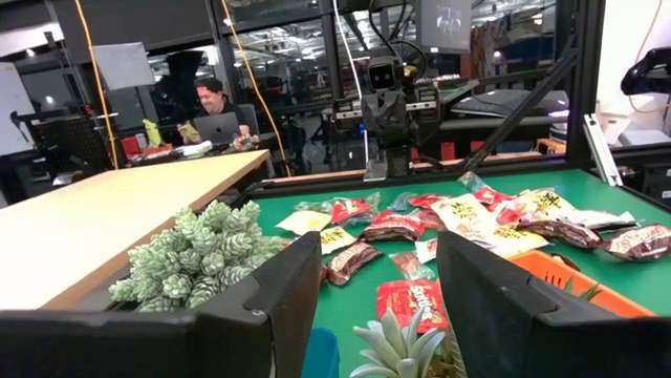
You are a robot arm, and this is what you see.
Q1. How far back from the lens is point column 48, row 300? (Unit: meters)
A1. 0.438 meters

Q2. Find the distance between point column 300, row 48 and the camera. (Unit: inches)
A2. 136.2 inches

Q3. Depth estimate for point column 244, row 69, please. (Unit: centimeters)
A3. 346.1 centimeters

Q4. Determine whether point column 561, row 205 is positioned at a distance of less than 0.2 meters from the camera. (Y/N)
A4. N

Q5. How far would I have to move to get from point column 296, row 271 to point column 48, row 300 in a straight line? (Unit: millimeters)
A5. 529 millimeters

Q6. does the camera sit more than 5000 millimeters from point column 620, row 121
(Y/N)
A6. N

